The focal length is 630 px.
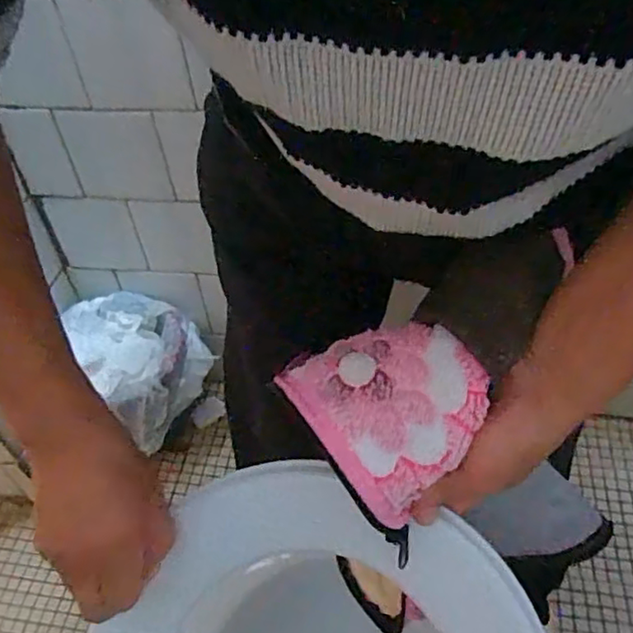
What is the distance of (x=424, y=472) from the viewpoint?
340mm

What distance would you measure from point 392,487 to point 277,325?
0.768 ft

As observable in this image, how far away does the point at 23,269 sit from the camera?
0.35m

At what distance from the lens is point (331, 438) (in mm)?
345

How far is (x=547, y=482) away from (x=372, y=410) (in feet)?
1.44

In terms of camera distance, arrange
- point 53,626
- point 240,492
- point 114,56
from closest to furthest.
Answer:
point 240,492 < point 114,56 < point 53,626

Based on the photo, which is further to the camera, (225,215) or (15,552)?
(15,552)

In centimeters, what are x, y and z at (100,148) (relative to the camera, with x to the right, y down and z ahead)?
(-36.5, -28.4, 106.1)

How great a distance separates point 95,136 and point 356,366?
864mm

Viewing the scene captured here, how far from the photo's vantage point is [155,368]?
1051 mm

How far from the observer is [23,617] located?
100.1 cm

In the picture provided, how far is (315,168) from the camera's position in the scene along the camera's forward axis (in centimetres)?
31.4

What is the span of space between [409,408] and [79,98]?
0.72 meters

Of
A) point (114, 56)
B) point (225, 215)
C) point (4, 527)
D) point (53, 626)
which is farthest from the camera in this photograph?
point (4, 527)

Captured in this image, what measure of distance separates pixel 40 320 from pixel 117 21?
24.91 inches

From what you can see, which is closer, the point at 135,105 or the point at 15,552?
the point at 135,105

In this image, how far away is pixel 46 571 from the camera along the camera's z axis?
1.04 metres

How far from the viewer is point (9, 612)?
101.0 centimetres

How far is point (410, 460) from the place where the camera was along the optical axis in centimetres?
33.6

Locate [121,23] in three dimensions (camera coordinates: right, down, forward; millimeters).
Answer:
(-263, -395, 844)

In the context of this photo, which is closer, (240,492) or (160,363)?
(240,492)

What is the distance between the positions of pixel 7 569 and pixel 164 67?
2.805 feet

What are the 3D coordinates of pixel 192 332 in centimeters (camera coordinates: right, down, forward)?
(-22.0, 2.9, 111.0)
